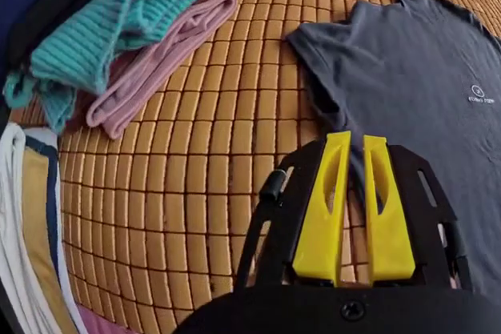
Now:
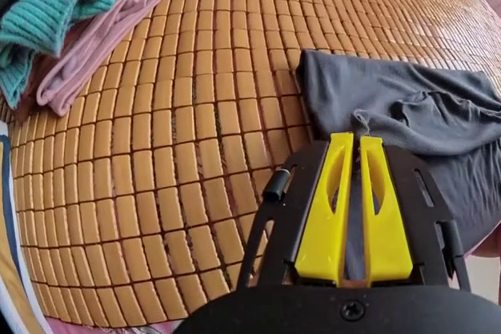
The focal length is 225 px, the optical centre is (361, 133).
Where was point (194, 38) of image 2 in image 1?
[259, 71]
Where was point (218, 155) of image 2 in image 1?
hidden
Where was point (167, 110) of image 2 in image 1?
[224, 154]
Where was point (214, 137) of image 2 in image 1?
hidden
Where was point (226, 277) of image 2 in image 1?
hidden
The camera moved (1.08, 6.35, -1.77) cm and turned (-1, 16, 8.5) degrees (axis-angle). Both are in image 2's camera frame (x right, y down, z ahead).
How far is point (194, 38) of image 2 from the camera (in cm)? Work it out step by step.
Same point in image 1: (259, 71)
Lens distortion: too large to triangulate
Estimated depth ≈ 21.7 cm
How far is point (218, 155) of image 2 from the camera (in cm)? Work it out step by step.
Same point in image 1: hidden, so can't triangulate
Estimated depth ≈ 18.5 cm
